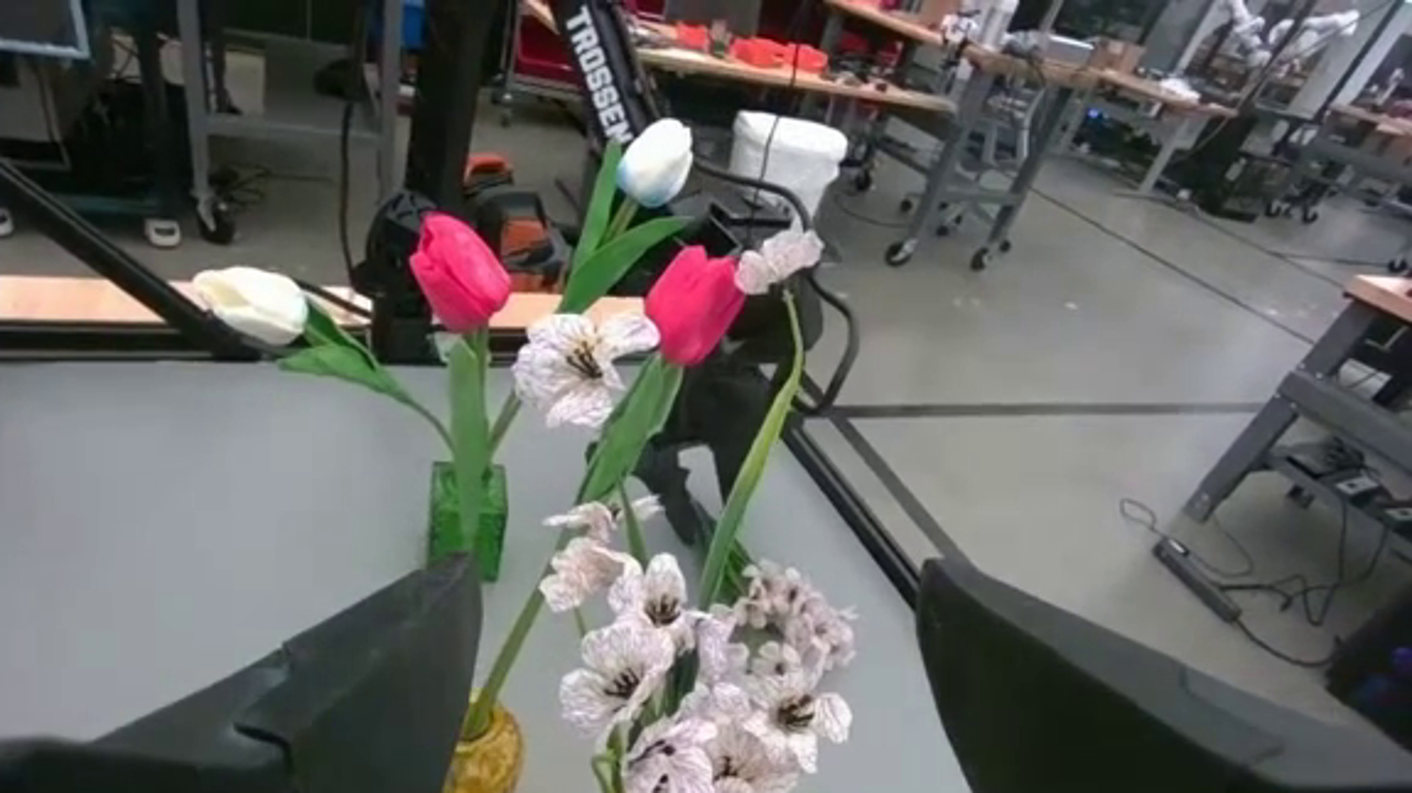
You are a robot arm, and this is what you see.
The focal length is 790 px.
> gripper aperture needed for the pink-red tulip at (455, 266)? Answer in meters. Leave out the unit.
0.041
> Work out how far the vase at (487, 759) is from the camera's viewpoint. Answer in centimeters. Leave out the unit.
38.5
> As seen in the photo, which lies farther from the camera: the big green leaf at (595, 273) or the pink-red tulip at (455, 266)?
big green leaf
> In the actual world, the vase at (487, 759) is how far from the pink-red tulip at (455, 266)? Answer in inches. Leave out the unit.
9.3
